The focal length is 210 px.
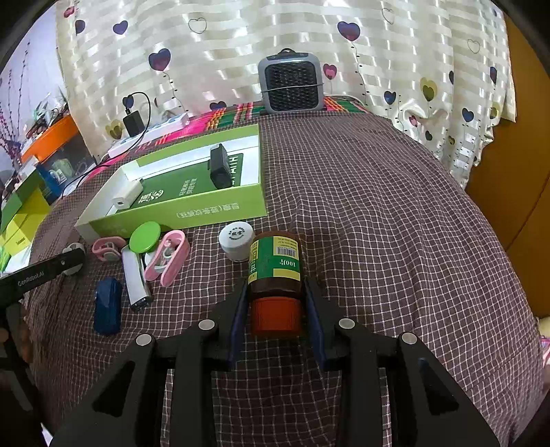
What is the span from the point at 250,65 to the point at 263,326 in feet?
1.863

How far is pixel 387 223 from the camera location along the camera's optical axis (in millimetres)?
161

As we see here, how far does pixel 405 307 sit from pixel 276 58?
0.405 m

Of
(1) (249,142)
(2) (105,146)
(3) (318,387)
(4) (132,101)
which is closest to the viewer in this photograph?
(3) (318,387)

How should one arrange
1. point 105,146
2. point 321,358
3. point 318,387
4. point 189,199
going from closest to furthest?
point 321,358
point 318,387
point 189,199
point 105,146

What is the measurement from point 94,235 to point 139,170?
141 mm

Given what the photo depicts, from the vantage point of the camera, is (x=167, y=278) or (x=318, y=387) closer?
(x=318, y=387)

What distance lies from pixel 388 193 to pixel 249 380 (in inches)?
7.82

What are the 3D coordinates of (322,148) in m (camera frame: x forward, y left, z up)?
(0.262, -0.065, 0.110)

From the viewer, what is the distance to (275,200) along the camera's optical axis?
0.196 metres

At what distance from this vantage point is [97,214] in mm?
214

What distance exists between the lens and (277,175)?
0.227m

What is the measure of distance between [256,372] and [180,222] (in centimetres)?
14.1

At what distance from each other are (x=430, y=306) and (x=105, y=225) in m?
0.301

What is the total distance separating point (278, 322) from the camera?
9.2cm

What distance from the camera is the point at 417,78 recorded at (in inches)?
15.12

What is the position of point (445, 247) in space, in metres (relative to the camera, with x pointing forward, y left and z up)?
(0.135, -0.145, -0.014)

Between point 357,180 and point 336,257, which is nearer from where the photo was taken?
point 336,257

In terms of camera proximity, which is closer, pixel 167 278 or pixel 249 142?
pixel 167 278

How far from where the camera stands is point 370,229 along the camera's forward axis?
157 millimetres

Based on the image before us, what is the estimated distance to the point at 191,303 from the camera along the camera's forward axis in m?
0.138

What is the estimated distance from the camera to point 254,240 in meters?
0.122

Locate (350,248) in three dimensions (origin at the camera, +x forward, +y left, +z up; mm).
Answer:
(148, -56, -13)
